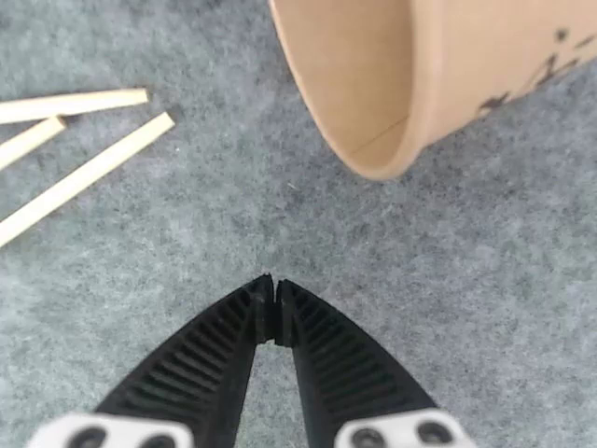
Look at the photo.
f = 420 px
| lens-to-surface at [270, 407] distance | 0.142m. |
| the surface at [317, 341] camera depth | 0.102m. |
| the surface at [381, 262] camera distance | 0.134m. |
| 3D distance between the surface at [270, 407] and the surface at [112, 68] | 0.117m. |
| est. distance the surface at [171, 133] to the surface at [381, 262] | 0.075m. |
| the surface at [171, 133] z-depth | 0.124m. |
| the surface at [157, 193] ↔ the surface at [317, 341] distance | 0.065m. |
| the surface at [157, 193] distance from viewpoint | 0.126m. |
